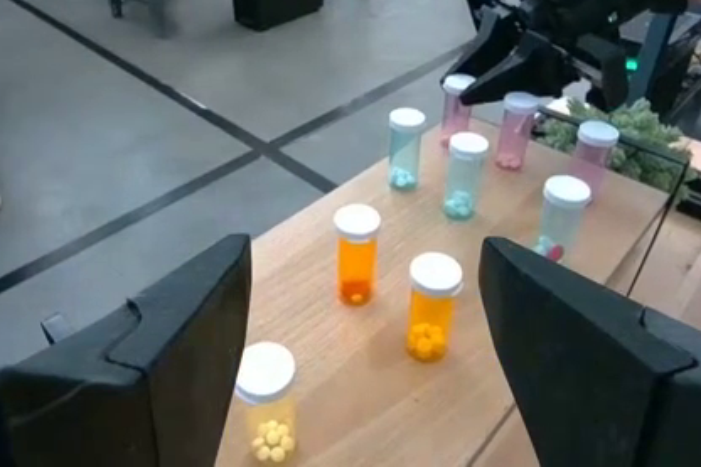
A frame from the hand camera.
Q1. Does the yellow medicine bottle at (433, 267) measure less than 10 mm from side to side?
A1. no

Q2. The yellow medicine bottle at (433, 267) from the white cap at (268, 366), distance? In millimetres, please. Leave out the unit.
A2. 100

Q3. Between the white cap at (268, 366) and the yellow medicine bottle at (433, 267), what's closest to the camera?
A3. white cap

